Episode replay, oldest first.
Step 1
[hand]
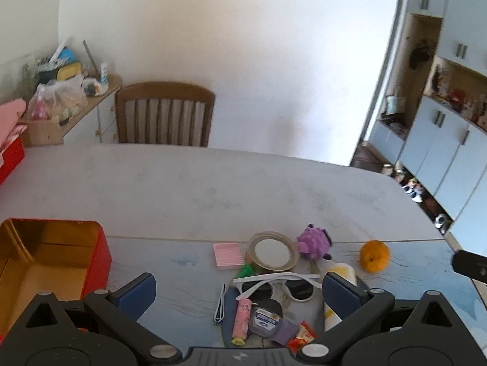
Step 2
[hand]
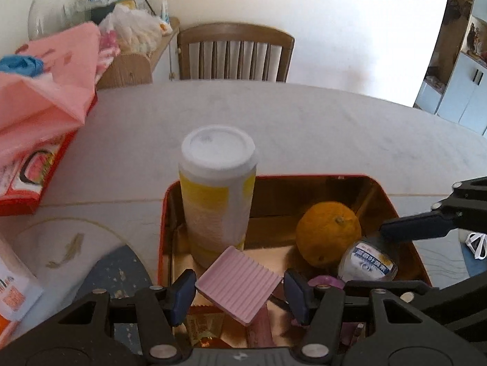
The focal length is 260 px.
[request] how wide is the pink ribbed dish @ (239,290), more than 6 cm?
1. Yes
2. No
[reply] 2
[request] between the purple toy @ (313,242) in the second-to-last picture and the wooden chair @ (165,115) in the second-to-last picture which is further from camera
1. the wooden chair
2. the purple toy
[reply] 1
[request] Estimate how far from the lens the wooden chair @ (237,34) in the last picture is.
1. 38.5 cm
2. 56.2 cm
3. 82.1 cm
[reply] 3
